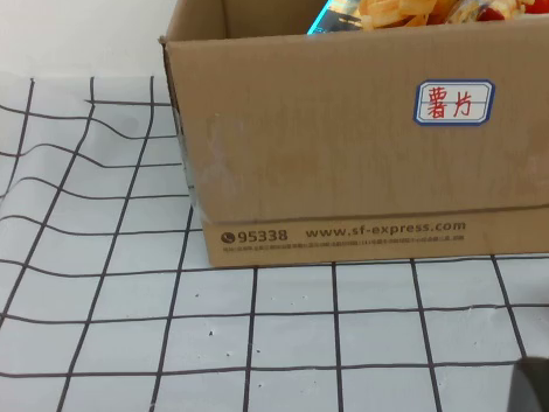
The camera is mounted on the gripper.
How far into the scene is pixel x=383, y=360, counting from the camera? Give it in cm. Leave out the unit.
37.0
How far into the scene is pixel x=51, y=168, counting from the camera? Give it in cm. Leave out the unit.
52.5
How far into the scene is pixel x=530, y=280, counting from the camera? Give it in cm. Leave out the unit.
40.7
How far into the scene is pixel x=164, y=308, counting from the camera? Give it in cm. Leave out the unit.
41.5
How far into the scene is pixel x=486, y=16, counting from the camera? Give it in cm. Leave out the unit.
35.0
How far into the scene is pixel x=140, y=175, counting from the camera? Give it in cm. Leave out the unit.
53.0
